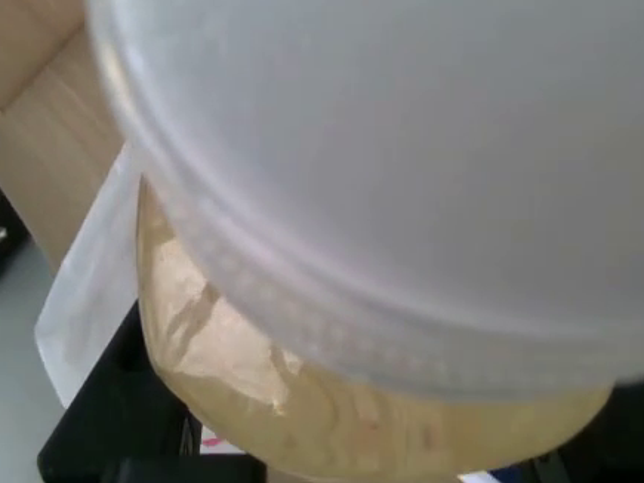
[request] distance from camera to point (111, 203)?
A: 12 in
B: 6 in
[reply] A: 12 in
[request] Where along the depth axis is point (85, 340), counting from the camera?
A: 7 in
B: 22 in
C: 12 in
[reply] C: 12 in
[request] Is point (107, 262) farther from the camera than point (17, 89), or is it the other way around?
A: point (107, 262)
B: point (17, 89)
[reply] B: point (17, 89)
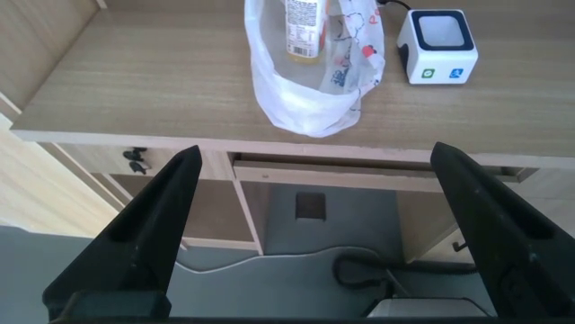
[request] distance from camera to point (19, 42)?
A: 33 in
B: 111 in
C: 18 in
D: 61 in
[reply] C: 18 in
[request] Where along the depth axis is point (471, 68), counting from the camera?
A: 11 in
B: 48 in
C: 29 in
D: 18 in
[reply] D: 18 in
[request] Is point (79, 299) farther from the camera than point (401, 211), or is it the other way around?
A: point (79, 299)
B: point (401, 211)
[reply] B: point (401, 211)
